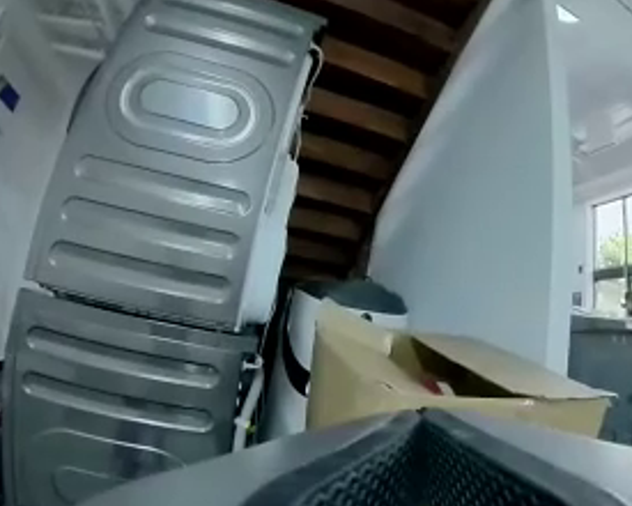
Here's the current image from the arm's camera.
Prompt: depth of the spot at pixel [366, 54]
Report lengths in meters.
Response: 1.597 meters.

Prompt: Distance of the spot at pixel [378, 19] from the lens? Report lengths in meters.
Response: 1.393 meters.

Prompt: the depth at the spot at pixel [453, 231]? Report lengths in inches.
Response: 57.7 inches.

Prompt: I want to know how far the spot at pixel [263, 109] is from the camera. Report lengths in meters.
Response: 0.811 meters.

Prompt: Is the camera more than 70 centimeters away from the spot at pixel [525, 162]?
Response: Yep.

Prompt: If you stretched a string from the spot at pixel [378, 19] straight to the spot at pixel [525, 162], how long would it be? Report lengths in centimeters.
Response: 95.3 centimeters.

